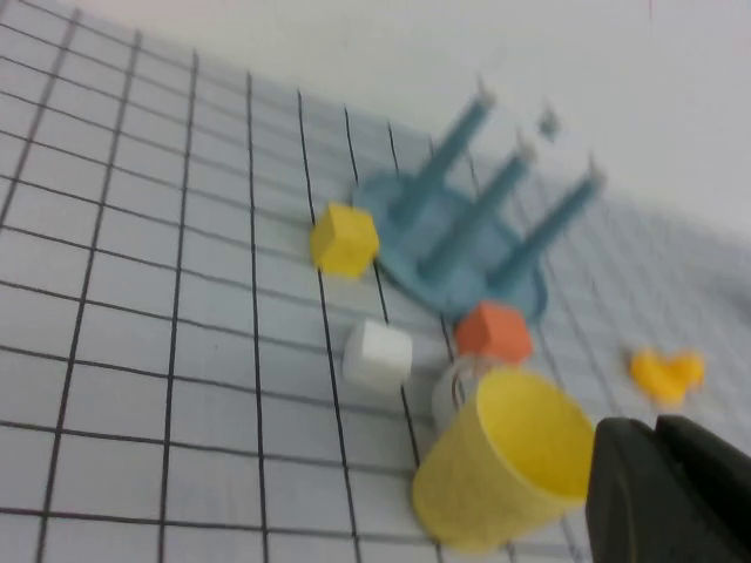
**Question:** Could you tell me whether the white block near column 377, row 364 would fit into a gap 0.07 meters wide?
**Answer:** Yes.

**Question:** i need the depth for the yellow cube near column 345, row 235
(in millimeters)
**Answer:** 477

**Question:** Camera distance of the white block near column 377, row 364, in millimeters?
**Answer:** 419

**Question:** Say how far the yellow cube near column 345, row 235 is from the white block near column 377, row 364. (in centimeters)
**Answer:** 10.1

